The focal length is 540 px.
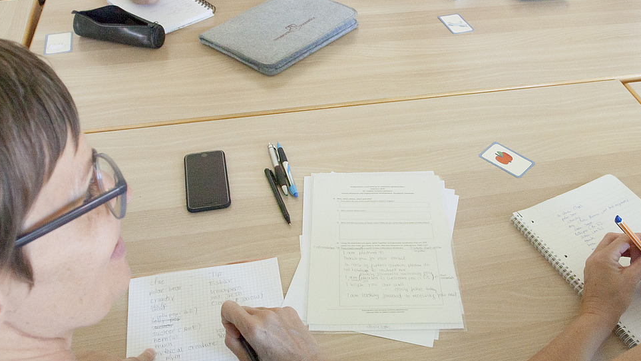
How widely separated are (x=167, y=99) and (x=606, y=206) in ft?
3.03

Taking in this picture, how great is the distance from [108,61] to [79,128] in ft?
2.53

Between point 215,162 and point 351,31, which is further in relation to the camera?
point 351,31

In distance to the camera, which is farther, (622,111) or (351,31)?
(351,31)

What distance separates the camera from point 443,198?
3.24 feet

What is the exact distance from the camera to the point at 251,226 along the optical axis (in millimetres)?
959

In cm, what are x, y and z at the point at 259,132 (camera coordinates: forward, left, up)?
(113, 13, 10)

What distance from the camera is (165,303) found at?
2.80 feet

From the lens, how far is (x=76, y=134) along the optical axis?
2.04ft

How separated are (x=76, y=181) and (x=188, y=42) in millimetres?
859

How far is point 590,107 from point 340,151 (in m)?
0.58

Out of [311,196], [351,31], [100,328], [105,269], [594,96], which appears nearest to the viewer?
[105,269]

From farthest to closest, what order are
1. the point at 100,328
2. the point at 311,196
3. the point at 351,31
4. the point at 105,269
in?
1. the point at 351,31
2. the point at 311,196
3. the point at 100,328
4. the point at 105,269

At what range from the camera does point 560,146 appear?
1077mm

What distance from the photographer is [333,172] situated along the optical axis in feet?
3.43

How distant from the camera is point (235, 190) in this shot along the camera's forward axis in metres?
1.02

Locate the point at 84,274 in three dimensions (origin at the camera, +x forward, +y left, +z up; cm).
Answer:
(65, 27, -11)

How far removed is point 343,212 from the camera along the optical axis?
0.97 metres

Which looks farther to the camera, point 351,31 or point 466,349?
point 351,31

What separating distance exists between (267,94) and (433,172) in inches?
16.8

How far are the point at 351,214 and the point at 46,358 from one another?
1.66 feet

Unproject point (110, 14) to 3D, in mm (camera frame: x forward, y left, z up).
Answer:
(1419, 537, 426)

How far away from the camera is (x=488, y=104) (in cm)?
119
